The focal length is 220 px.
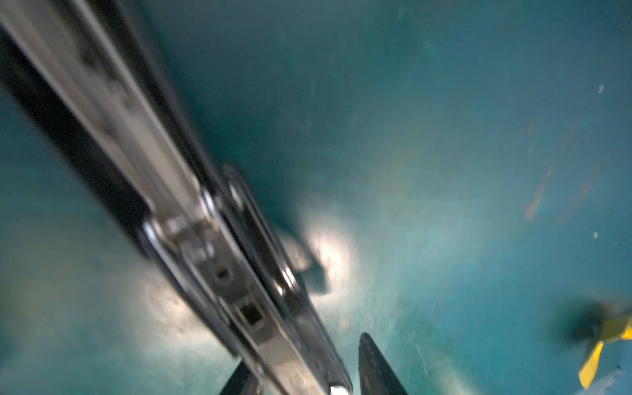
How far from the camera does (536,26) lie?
0.305ft

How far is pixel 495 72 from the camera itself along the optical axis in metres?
0.095

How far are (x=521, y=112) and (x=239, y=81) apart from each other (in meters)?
0.130

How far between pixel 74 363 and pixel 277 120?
112 mm

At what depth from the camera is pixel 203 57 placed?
63 millimetres

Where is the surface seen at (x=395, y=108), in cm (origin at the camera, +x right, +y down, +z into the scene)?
(3.3, -3.8, 8.6)

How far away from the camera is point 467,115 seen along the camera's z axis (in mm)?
98

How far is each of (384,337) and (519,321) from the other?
0.143 meters

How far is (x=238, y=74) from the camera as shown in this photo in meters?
0.067

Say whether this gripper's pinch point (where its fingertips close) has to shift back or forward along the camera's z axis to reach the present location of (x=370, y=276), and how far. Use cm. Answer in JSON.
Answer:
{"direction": "forward", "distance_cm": 2.0}

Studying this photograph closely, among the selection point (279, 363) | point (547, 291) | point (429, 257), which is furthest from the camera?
point (547, 291)

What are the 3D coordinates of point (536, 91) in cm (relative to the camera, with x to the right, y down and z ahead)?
(10.7, -5.4, 10.5)

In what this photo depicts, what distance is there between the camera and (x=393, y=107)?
0.086m

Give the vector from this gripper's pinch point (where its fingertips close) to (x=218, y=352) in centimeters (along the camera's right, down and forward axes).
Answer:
(-4.2, 0.9, 0.6)

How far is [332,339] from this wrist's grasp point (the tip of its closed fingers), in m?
0.033

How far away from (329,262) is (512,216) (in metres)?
0.118

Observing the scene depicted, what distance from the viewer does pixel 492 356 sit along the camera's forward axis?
196 mm

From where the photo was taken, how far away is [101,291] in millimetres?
76

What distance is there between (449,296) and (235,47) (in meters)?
0.166

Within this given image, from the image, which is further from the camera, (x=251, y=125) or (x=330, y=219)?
(x=330, y=219)

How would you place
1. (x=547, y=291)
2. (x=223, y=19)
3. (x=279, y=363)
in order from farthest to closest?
(x=547, y=291) → (x=279, y=363) → (x=223, y=19)

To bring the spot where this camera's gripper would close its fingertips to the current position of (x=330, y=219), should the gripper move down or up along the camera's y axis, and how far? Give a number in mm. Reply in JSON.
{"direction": "up", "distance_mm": 47}

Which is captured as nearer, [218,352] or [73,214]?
[73,214]

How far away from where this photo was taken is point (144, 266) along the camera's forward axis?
0.254 feet

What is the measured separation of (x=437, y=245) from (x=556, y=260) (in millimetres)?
130

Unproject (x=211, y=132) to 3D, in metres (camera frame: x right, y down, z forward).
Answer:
(-0.032, -0.023, 0.070)

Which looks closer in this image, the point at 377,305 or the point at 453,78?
the point at 453,78
